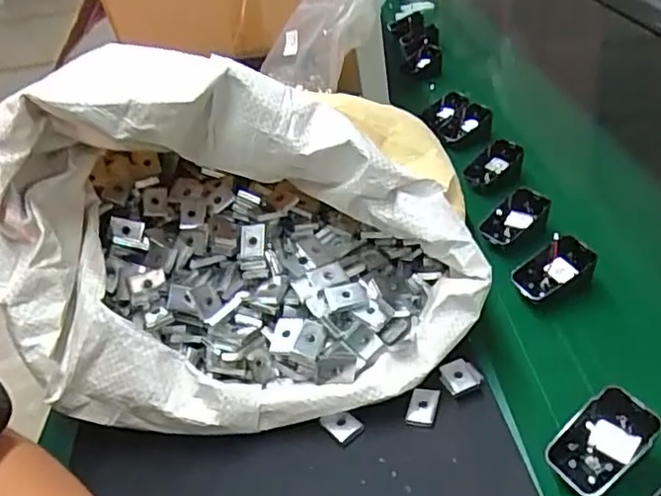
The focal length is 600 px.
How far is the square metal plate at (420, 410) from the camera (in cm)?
43.0
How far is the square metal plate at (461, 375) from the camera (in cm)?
44.5
